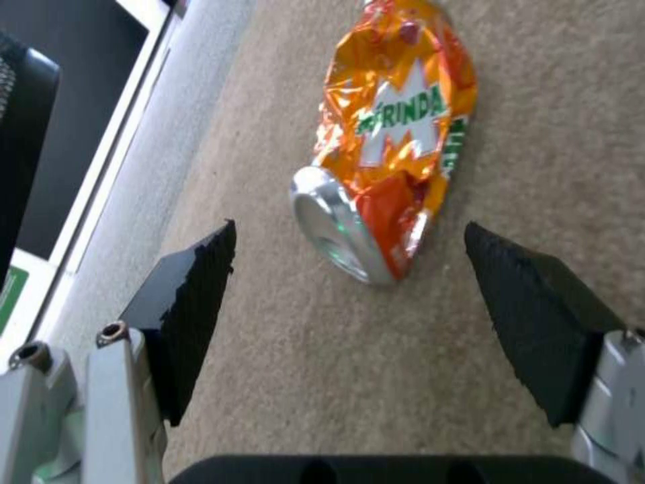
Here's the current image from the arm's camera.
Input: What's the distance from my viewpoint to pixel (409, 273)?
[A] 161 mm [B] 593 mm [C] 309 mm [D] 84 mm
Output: [A]
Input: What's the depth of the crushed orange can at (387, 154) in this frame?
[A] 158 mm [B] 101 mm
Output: [A]
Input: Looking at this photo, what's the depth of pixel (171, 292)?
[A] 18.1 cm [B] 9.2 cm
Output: [B]
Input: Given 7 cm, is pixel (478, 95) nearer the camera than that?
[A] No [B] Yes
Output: [A]
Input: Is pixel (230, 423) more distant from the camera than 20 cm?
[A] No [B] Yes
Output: [B]
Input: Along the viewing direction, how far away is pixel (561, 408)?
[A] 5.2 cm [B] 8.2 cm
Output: [B]
